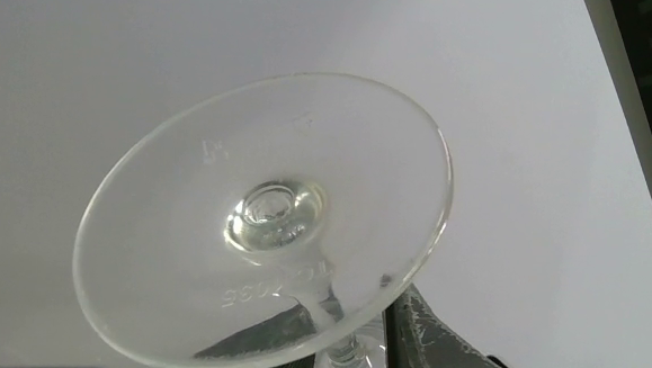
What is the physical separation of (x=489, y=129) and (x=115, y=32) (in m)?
0.477

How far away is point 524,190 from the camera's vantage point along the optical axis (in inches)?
24.03

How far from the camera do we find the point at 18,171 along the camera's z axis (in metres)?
0.624

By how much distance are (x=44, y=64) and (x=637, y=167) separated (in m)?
0.762

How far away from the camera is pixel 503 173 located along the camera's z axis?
611 millimetres

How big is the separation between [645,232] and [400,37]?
1.383ft

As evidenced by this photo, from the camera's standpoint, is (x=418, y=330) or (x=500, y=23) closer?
(x=418, y=330)

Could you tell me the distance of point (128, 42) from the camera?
62.5cm

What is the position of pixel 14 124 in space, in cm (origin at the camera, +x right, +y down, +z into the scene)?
(-36.7, -7.0, 62.5)

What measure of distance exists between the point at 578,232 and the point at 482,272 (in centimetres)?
14.1

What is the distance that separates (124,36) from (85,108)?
0.325ft

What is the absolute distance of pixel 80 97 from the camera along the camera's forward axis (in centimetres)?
62.5

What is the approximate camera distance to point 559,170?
60.9cm

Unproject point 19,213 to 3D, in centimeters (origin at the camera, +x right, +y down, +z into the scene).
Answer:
(-36.3, 3.6, 62.3)

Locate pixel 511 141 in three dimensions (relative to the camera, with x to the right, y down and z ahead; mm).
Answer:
(243, -56, 611)

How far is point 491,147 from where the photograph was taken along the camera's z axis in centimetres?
61.2

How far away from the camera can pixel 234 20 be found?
62.3 cm

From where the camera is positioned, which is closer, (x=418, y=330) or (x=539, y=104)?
(x=418, y=330)

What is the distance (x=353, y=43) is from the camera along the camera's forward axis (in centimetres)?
61.9

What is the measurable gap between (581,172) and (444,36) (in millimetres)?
256

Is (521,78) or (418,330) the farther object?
(521,78)
